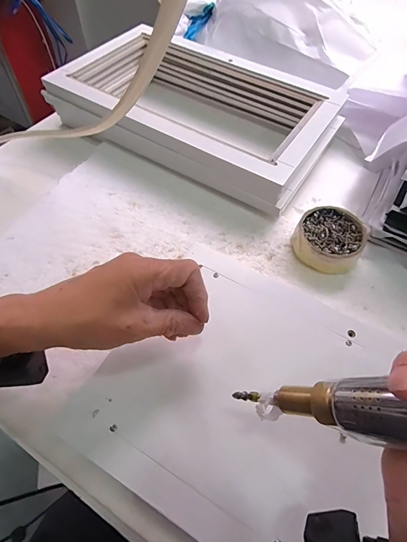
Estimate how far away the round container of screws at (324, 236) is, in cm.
41.7
